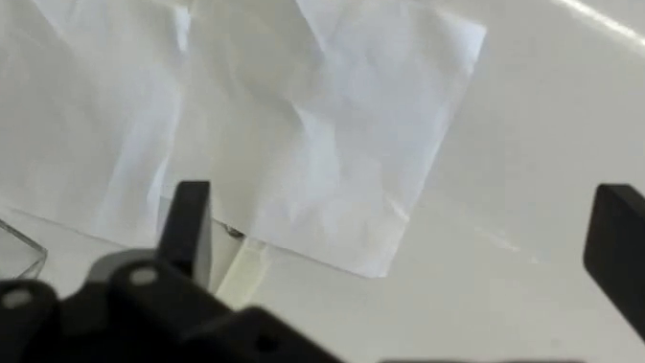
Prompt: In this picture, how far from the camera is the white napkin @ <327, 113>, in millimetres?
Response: 310 millimetres

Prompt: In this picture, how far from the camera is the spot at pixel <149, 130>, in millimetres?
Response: 327 millimetres

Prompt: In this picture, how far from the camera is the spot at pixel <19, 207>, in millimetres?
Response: 354 millimetres

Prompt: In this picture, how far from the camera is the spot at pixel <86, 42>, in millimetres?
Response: 316 millimetres

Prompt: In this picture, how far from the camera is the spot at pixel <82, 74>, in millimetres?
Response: 322 millimetres

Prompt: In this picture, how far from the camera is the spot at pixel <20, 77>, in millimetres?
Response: 328 millimetres

